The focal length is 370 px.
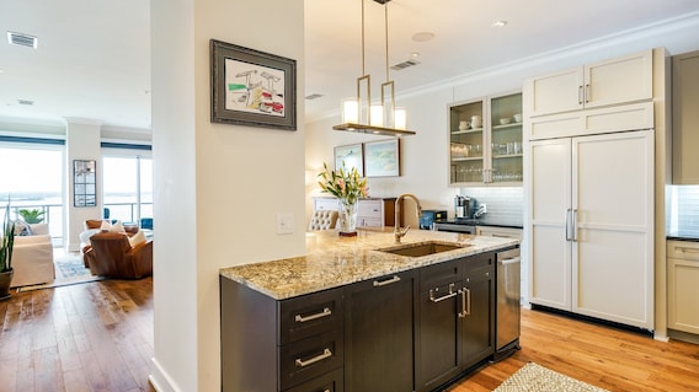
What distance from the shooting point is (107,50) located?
3.96 meters

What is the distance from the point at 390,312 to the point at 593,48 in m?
3.78

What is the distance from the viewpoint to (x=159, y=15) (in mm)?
2393

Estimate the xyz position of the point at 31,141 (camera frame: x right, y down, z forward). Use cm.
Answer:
(-704, -120, 805)

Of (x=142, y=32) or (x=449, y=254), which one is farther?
(x=142, y=32)

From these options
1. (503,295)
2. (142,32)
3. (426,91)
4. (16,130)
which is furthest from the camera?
(16,130)

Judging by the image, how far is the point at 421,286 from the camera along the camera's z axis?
2.28 meters

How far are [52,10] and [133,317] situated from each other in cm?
301

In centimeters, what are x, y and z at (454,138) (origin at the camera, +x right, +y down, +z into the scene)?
(145, -80, 515)

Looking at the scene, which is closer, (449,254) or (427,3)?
(449,254)

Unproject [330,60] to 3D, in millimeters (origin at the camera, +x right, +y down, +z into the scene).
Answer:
(-230, -1622, 4412)

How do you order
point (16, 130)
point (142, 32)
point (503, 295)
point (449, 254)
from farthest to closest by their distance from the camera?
1. point (16, 130)
2. point (142, 32)
3. point (503, 295)
4. point (449, 254)

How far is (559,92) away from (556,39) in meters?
0.56

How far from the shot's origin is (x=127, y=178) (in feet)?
30.4

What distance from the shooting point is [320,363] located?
1.74 meters

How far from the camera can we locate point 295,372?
1.64 metres

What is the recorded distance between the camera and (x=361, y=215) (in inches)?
236

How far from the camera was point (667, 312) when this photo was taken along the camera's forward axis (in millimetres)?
3375

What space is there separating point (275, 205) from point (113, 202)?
8.68 metres

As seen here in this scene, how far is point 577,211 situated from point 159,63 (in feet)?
12.9

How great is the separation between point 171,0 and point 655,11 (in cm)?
395

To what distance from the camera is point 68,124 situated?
25.7 ft
